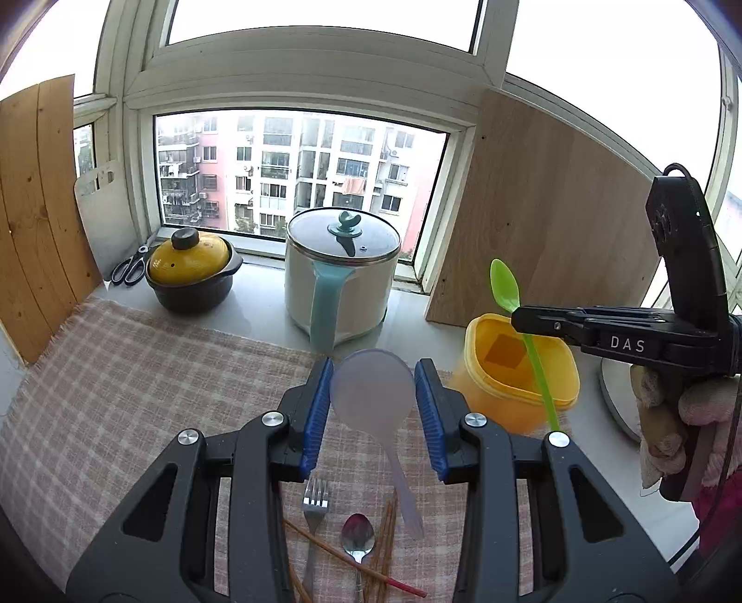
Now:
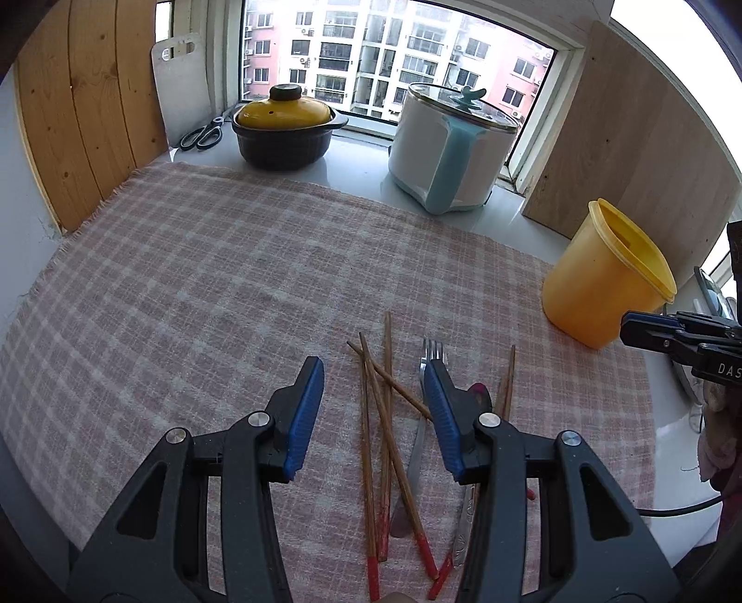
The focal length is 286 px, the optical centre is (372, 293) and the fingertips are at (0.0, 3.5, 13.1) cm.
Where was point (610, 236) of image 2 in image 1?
[479, 372]
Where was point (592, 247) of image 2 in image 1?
[466, 380]
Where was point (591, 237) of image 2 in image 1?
[462, 369]
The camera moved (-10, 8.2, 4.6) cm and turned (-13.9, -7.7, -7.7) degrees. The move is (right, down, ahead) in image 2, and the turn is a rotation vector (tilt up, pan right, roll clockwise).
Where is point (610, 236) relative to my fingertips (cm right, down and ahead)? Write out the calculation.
Same point in image 1: (479, 372)
Lens distortion: too large to triangulate
Estimated depth ~ 19.8 cm
Right of the camera ~ 22.7 cm
Down from the camera ~ -5.3 cm
From the fingertips = (right, down, depth) - fingertips = (22.7, -5.3, 19.8) - (0.0, 3.5, 13.1) = (22.7, -8.8, 6.7) cm
Between the fingers? no
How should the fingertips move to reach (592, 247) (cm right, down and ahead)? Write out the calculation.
Same point in image 1: (466, 380)
Lens distortion: too large to triangulate
Estimated depth ~ 22.4 cm
Right of the camera ~ 22.4 cm
Down from the camera ~ -4.6 cm
From the fingertips = (right, down, depth) - fingertips = (22.4, -4.6, 22.4) - (0.0, 3.5, 13.1) = (22.4, -8.1, 9.3) cm
Between the fingers? no
